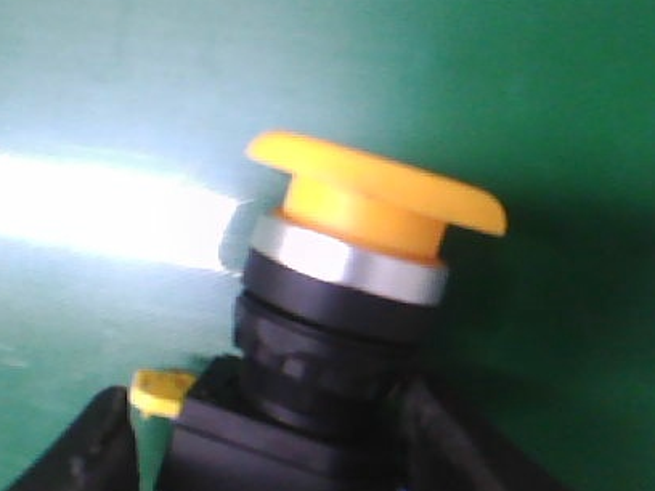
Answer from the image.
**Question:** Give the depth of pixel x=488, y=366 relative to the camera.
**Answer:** 4.9 inches

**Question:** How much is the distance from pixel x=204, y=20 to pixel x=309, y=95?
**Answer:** 0.8 inches

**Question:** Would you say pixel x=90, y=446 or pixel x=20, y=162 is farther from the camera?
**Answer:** pixel x=20, y=162

